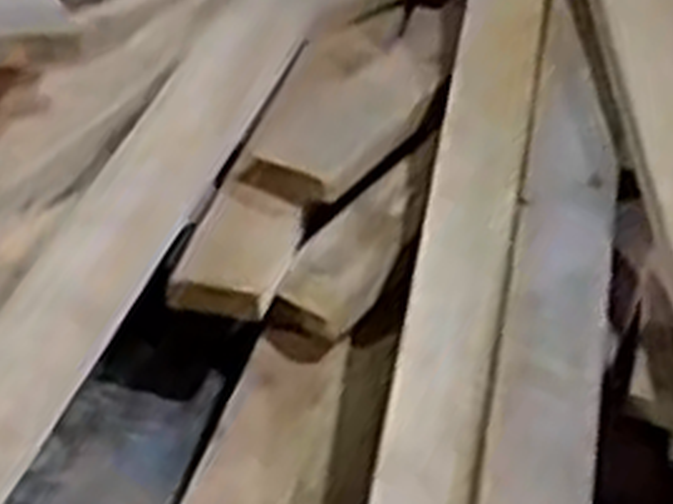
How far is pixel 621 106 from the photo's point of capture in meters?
0.879

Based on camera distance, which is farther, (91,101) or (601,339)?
(91,101)

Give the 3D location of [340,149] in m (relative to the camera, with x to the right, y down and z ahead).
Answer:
(0.002, -0.061, 0.899)

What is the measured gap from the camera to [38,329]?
2.517 feet

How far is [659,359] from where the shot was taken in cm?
76.9

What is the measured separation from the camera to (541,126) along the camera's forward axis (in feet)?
2.814

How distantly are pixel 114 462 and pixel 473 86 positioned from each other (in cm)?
28.4

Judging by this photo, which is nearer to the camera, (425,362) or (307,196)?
(425,362)

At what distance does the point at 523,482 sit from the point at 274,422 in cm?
14.1

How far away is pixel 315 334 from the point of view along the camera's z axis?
0.825 m

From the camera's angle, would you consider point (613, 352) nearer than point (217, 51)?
Yes

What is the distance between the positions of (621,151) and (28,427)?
1.215 feet

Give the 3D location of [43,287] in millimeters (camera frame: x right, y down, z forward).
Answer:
(-153, 18, 801)

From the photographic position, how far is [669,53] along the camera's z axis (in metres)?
0.912

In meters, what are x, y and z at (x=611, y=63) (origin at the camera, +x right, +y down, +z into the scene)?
(0.163, -0.111, 0.895)

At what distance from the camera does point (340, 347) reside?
2.701 ft

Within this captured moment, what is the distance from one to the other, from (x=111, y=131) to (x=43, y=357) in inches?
7.50

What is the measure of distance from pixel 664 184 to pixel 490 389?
0.186m

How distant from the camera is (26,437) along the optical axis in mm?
724

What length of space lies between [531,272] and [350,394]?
0.378 ft

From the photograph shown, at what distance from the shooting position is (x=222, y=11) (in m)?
1.011
